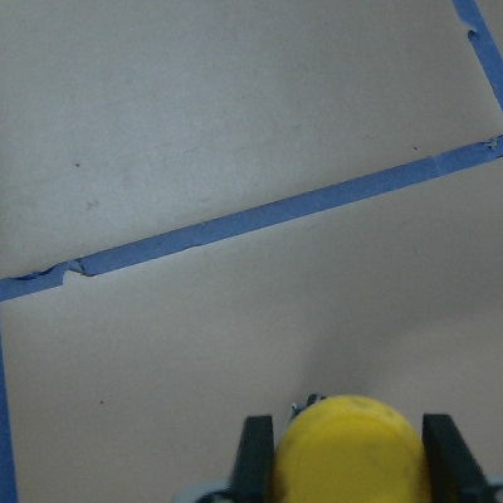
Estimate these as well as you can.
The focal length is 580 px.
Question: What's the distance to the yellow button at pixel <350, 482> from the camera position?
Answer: 138 mm

